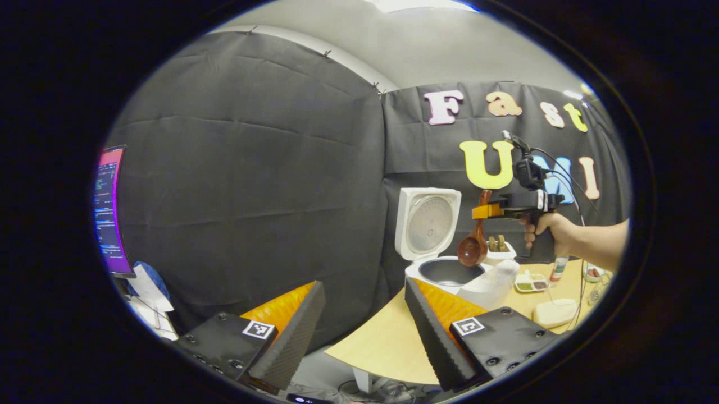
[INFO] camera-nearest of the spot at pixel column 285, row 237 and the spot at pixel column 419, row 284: The spot at pixel column 419, row 284
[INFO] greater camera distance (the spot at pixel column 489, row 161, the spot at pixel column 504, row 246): The spot at pixel column 489, row 161
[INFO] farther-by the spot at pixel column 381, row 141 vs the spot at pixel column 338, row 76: 0.327 m
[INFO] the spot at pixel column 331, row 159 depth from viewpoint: 0.909 m
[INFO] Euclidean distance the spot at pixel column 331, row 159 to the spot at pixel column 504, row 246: 0.949 m
